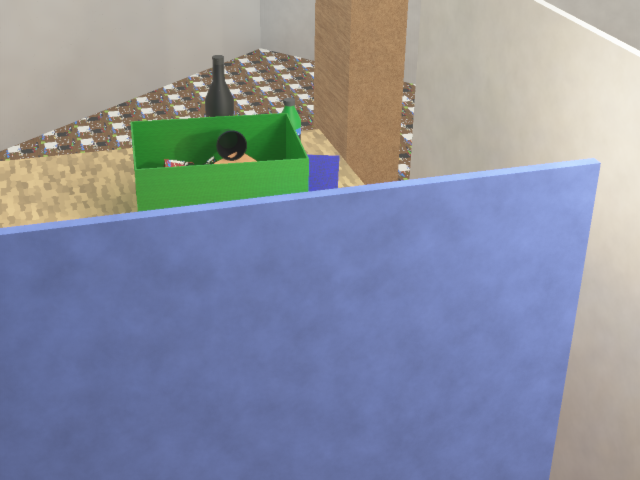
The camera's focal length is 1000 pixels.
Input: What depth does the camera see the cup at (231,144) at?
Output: approximately 2.54 metres
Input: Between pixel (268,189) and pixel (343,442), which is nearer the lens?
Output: pixel (343,442)
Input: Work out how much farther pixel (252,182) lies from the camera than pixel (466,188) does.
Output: approximately 0.83 metres
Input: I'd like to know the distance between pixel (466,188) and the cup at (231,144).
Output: approximately 1.16 metres
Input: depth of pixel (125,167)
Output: approximately 2.68 metres
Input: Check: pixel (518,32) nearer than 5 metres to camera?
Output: yes
